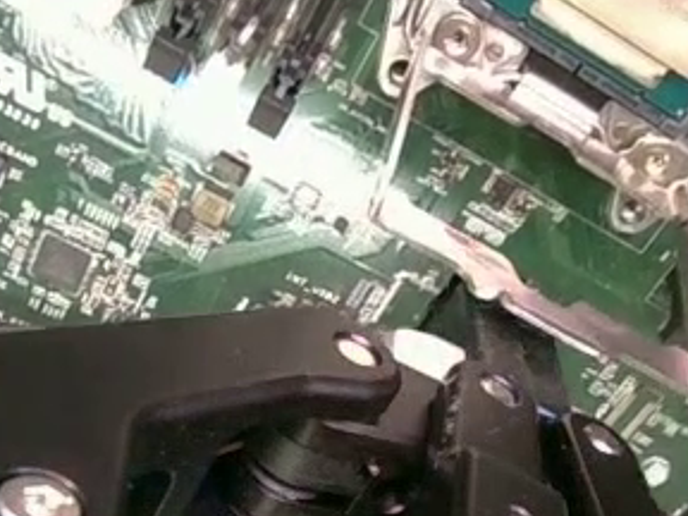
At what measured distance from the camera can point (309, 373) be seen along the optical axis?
0.345ft

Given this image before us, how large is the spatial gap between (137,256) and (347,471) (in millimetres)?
115

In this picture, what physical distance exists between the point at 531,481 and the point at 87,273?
5.62 inches

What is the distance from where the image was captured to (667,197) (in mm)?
192

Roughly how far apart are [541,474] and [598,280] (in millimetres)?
100

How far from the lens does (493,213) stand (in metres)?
0.201

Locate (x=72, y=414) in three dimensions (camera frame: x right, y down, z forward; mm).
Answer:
(-23, 13, 81)

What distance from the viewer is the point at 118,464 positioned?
78 mm

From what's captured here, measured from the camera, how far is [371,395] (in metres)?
0.111

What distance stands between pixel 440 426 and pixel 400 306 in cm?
9.8

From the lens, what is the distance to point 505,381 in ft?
0.428

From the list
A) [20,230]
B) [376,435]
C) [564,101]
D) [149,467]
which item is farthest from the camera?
[20,230]

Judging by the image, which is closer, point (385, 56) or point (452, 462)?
point (452, 462)

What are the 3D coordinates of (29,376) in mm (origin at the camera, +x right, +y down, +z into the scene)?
(-27, 10, 83)

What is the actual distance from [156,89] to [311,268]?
48 millimetres

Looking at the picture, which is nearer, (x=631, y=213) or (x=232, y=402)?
(x=232, y=402)

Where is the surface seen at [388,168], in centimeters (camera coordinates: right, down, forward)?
(0.9, -1.8, 19.5)

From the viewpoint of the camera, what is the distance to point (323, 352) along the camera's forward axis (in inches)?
4.39

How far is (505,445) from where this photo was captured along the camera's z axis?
0.376 feet

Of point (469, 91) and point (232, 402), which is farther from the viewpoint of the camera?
point (469, 91)

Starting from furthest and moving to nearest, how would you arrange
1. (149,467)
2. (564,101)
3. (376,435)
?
(564,101) > (376,435) > (149,467)

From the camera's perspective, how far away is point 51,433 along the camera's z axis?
77 millimetres

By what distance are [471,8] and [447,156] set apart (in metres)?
0.030
